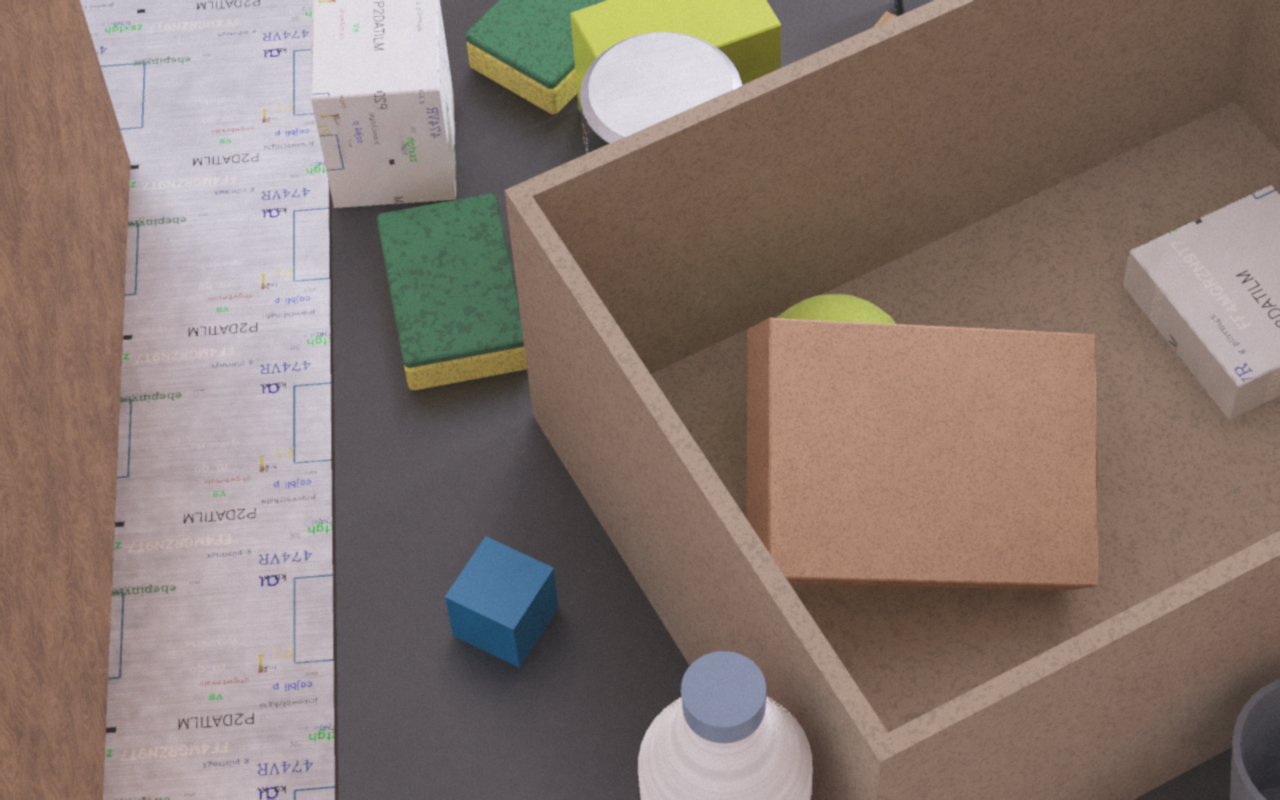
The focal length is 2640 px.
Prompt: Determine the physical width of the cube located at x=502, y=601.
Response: 0.05 meters

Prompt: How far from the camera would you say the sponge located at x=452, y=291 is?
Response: 1.25 meters

